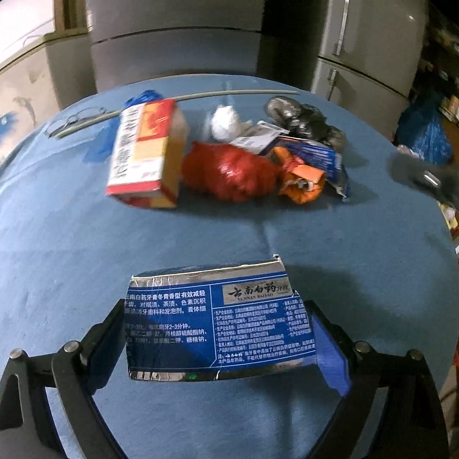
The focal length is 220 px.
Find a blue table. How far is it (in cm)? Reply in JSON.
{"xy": [39, 254], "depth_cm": 15.1}
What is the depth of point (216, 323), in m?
0.093
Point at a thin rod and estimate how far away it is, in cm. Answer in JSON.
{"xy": [209, 94], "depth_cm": 36.0}
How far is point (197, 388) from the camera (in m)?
0.106
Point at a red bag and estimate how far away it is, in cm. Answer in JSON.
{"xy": [229, 169], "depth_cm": 15.5}
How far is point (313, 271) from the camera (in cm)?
15.3
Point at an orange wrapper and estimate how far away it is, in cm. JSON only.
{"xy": [303, 179], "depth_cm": 18.0}
